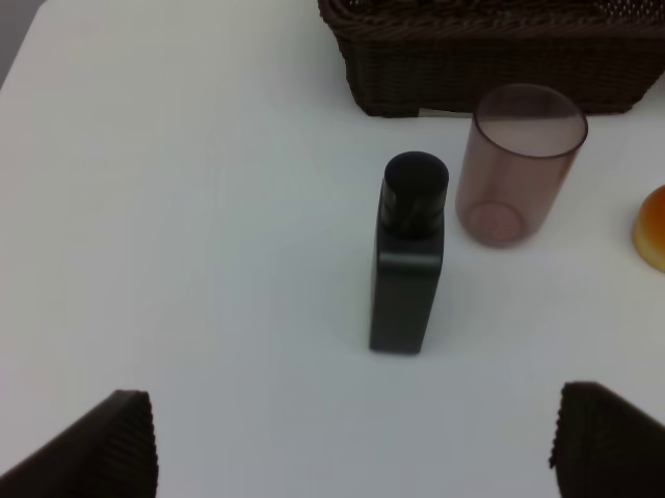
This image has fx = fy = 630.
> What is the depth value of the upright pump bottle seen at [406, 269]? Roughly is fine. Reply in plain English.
From the lens, the upright pump bottle seen at [406, 269] is about 32 centimetres away.
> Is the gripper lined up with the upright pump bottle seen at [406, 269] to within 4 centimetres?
no
